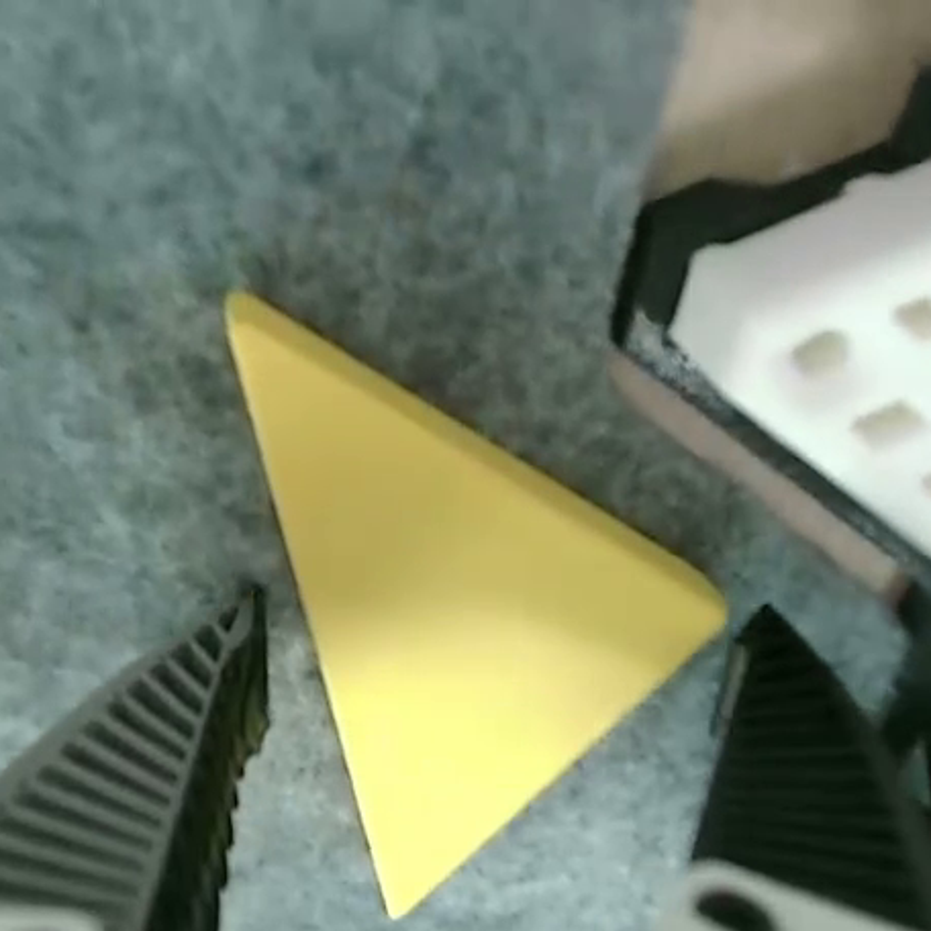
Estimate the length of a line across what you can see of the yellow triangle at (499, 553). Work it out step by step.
Physical size ≈ 4.0 cm
Edges: (304, 608), (618, 521)
Size in the image = √((618 - 304)² + (608 - 521)²) = 326 px
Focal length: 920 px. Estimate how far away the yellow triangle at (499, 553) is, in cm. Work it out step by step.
Depth = focal length · physical size / size in the image = 920 · 4.0 / 326 = 11.3 cm
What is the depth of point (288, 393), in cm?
10.2
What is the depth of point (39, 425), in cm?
10.9
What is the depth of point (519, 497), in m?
0.108
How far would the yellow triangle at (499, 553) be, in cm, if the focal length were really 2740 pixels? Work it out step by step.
Depth = focal length · physical size / size in the image = 2740 · 4.0 / 326 = 33.6 cm
